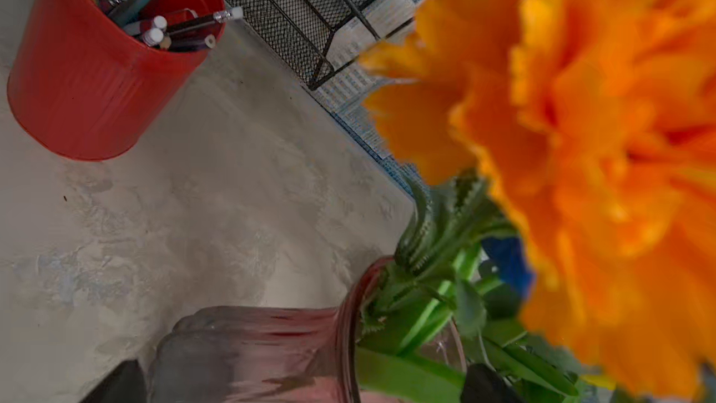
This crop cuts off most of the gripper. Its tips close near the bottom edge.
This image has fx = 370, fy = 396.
Input: For the pink vase seen at (256, 392), give the up-or-down offset from the gripper's boresight in the wrist image. Answer in a sentence.
Output: Measured in the wrist cam image, the pink vase seen at (256, 392)'s vertical distance from the end effector's aim line is 10.2 centimetres down.
Input: Measured only along the gripper's pointing direction, how far away from the fingertips is the pink vase seen at (256, 392)? Answer in a sentence.
Output: Looking down the gripper's axis, the fingertips are behind the pink vase seen at (256, 392) by 6.6 centimetres.
Input: How big is the sideways gap from the hand to the pink vase seen at (256, 392), and which way? Answer in a sentence.
Output: Lining my fingers up with the pink vase seen at (256, 392) takes a sideways move of 3.2 centimetres to the left.
